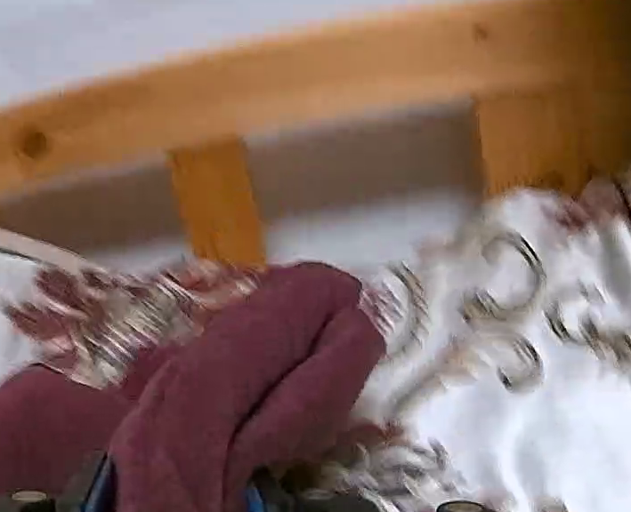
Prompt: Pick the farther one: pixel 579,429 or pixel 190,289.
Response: pixel 190,289

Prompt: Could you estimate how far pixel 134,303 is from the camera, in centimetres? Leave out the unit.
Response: 38.4

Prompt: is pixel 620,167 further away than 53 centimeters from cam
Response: Nope.

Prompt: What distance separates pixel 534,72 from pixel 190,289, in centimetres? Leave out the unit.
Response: 25.1

